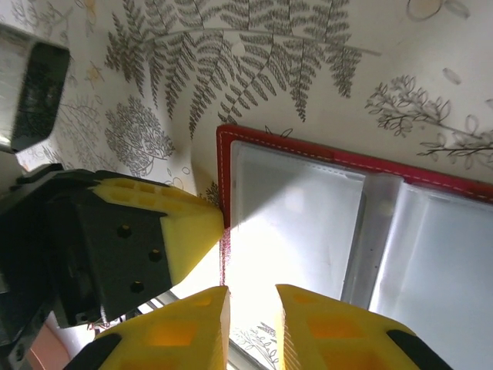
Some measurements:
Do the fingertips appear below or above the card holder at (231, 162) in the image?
The fingertips appear below the card holder at (231, 162) in the image.
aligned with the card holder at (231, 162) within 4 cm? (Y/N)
Y
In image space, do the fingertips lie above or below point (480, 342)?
In the picture, the fingertips are above point (480, 342).
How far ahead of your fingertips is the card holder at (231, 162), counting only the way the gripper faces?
2.7 in more.
